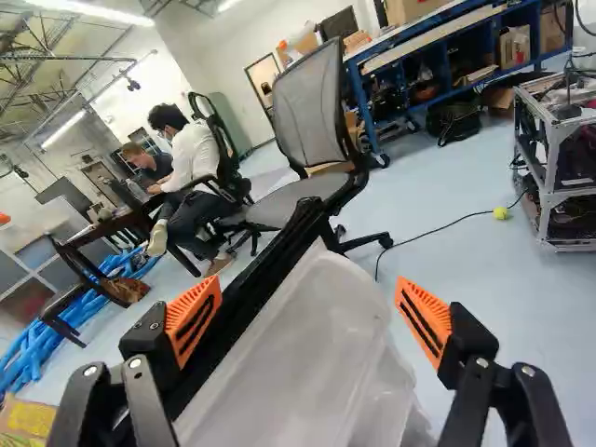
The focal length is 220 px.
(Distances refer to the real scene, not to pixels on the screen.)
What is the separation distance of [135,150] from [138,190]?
2.765 ft

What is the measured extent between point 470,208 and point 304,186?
38.85 inches

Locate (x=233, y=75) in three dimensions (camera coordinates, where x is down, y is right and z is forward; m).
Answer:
(-4.124, -1.935, 5.803)

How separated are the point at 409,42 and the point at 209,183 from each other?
184.4 centimetres

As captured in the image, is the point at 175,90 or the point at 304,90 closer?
the point at 304,90

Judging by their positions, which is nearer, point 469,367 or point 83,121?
point 469,367

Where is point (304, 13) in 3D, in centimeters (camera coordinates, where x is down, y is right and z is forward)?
(-510.9, -4.3, 508.0)

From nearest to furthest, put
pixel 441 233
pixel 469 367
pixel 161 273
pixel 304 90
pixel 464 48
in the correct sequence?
pixel 469 367
pixel 304 90
pixel 441 233
pixel 464 48
pixel 161 273

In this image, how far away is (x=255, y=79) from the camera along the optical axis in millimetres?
5939

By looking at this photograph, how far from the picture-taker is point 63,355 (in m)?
1.991

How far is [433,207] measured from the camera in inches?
56.66

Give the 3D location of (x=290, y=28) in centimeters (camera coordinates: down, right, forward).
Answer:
(-489.4, -40.2, 524.5)

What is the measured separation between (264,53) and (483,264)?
22.223ft

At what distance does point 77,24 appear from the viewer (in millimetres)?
4101

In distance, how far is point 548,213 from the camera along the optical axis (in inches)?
30.56

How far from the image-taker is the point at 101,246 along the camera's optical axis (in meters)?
3.105

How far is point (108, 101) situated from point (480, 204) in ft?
25.545

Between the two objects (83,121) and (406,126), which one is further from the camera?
(83,121)

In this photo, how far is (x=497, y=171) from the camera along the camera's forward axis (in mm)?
1446

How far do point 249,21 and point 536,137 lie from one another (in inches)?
263.94

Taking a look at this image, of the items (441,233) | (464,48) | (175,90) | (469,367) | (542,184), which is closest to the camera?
(469,367)

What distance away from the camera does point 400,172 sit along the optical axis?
2006 millimetres

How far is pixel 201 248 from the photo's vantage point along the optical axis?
1.872 metres
